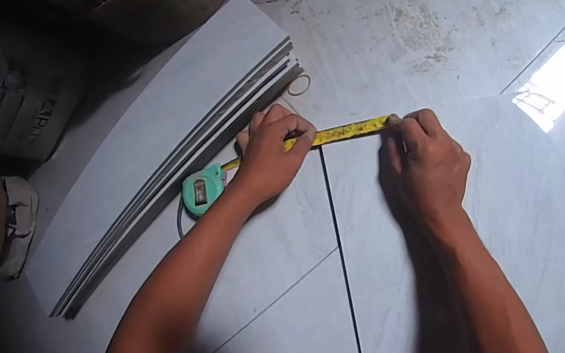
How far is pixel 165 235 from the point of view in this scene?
57.1cm

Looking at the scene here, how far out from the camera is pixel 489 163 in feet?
1.288

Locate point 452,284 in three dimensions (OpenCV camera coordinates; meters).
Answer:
(0.183, 0.115, 0.342)

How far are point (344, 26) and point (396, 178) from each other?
235mm

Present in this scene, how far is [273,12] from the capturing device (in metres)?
0.512

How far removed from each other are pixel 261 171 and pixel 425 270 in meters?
0.229

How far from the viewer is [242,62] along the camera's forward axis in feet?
1.309

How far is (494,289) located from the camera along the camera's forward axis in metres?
0.296

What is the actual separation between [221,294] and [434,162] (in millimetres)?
354

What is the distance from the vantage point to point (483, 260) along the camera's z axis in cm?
32.5

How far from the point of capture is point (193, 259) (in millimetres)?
348

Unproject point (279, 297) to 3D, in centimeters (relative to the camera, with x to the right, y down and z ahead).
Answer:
(-0.6, 16.8, 47.7)

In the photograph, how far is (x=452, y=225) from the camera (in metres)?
0.355

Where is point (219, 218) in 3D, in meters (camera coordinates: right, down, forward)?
(-0.069, 0.045, 0.384)

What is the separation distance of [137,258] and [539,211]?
63.0cm

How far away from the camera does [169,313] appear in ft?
1.018
